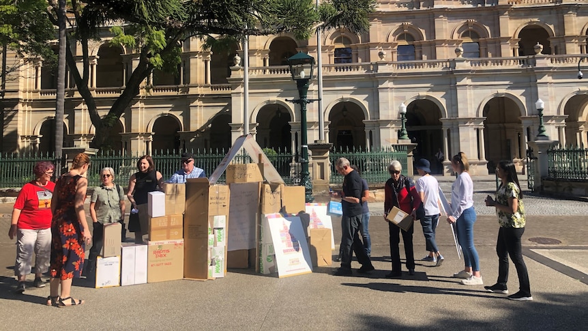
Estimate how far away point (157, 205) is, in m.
4.91
